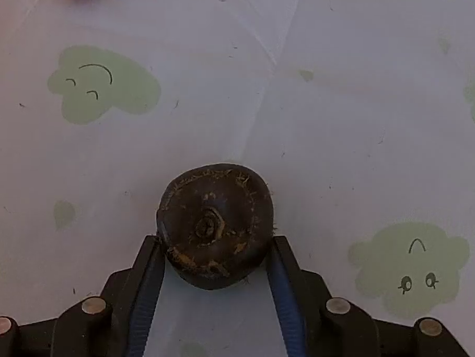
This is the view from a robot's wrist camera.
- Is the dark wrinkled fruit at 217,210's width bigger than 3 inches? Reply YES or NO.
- NO
